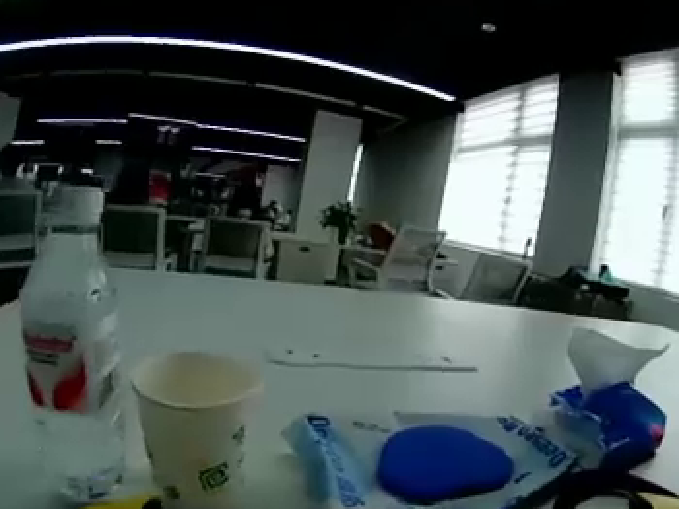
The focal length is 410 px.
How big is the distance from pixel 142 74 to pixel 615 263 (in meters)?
5.47

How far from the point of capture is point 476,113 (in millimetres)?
4481

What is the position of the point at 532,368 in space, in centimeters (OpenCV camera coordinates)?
(30.9, 17.9, 58.6)

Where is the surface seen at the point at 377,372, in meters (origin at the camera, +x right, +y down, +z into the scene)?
(0.046, 0.146, 0.493)

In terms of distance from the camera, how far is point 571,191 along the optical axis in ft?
9.25

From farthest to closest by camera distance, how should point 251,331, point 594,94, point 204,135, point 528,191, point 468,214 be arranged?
point 204,135 → point 468,214 → point 528,191 → point 594,94 → point 251,331

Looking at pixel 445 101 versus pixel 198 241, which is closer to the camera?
pixel 198 241

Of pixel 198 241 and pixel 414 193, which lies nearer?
pixel 198 241

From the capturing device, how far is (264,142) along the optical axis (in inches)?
229.41

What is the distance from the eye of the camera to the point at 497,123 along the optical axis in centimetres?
403.6

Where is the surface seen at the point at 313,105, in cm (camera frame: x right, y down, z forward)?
(-43.9, -220.6, 580.3)

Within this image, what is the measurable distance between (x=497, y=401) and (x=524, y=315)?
0.77 m

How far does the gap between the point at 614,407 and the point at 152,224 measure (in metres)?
2.64

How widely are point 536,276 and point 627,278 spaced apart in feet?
2.19

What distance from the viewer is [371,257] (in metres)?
3.32

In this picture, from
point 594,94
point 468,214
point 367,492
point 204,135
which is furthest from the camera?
point 204,135

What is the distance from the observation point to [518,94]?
373.1 centimetres

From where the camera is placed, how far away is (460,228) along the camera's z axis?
14.335 ft

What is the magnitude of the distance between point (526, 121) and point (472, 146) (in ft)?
2.99

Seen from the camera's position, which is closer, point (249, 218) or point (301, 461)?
point (301, 461)

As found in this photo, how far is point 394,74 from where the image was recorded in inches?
170.70

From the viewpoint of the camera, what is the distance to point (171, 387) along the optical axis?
0.22 metres

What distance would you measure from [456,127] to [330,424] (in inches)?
195.27
